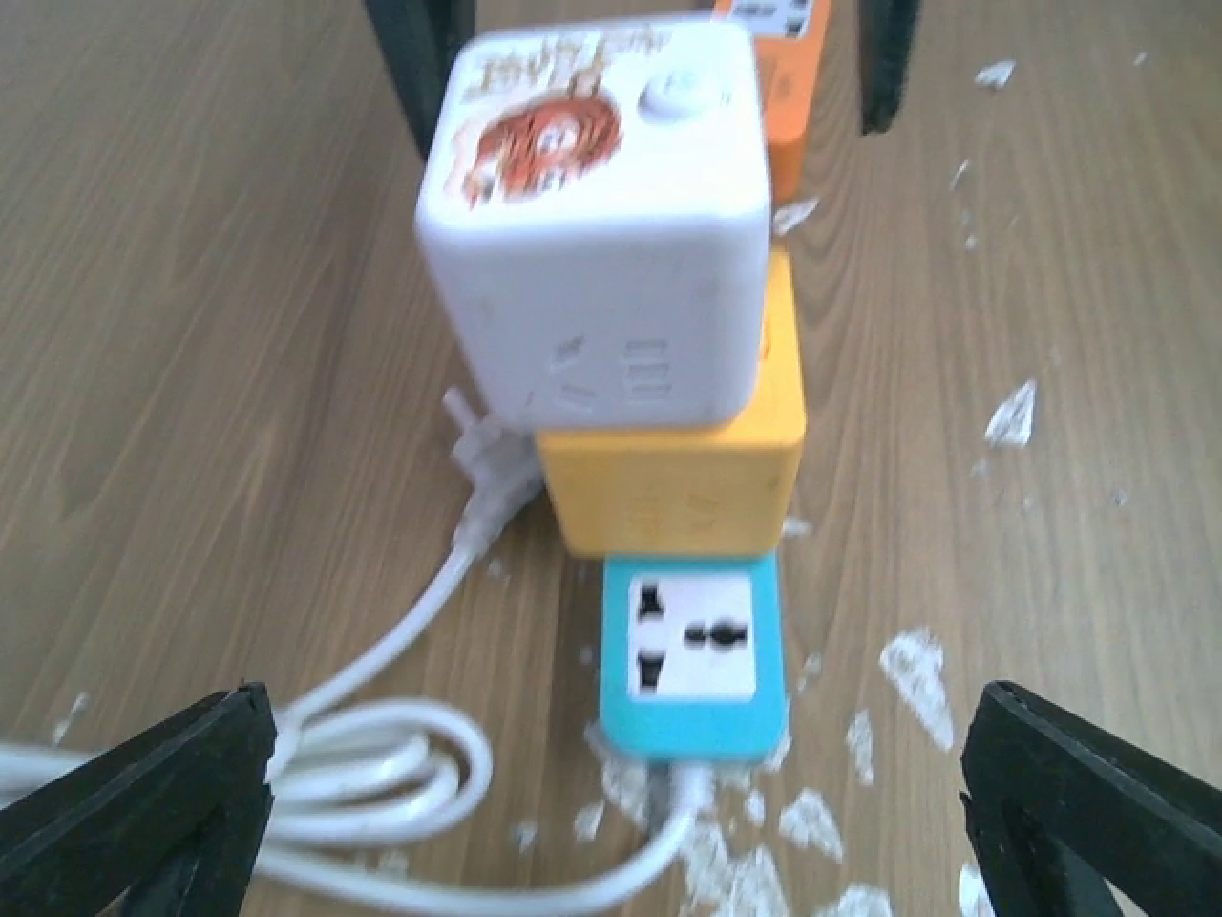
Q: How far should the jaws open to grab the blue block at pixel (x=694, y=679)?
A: 48 millimeters
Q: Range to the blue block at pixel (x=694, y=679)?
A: 199 millimeters
